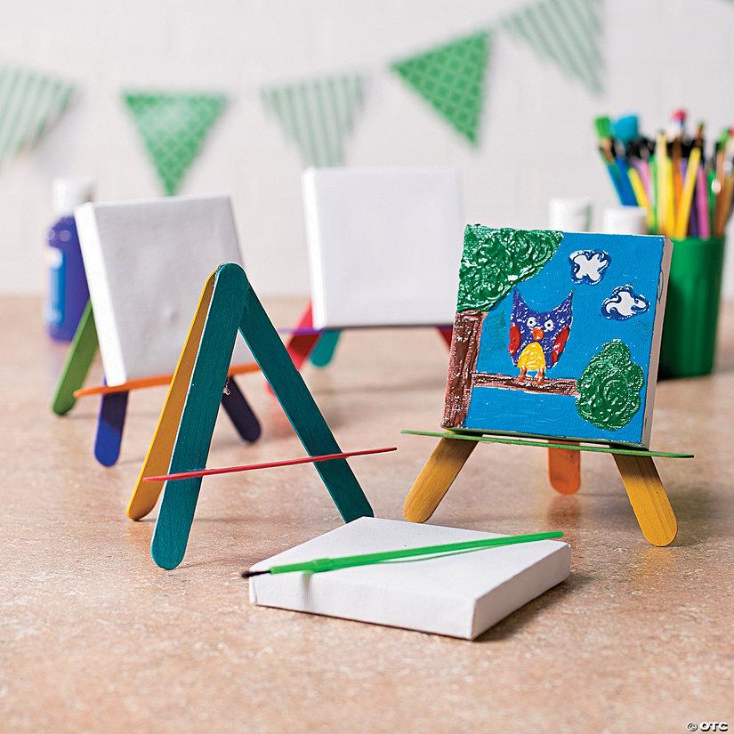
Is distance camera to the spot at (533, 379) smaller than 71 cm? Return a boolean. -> False
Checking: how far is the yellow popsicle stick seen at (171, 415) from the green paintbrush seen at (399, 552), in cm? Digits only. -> 15.1
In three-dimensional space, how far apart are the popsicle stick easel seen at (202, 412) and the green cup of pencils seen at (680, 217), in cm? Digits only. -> 51.3
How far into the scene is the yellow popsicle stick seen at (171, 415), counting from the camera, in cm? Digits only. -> 89.9
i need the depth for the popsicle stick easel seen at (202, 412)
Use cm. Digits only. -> 86.1
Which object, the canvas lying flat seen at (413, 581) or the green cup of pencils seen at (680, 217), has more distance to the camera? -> green cup of pencils
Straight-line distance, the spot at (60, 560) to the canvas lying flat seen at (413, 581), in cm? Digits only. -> 17.8
